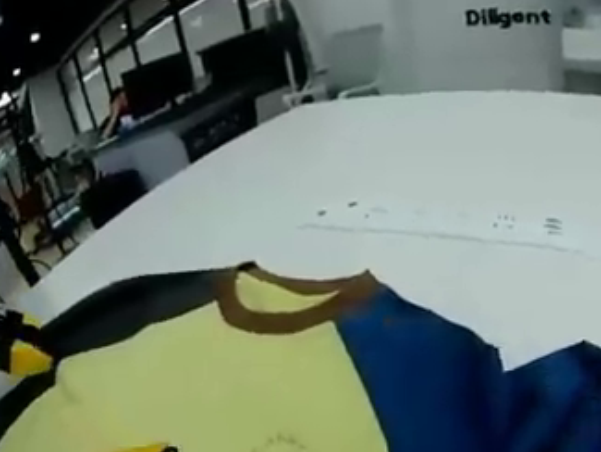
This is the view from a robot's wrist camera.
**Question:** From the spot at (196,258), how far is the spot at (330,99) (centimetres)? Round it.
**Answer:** About 211 centimetres.

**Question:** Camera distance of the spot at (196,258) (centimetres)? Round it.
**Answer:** About 42 centimetres.

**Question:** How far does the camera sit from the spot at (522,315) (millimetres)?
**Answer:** About 208 millimetres.

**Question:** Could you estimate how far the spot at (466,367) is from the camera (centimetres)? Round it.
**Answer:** About 18 centimetres.

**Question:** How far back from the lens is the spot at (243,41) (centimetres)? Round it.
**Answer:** About 320 centimetres.

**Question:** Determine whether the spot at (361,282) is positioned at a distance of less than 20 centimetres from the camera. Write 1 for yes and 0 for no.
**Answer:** 0

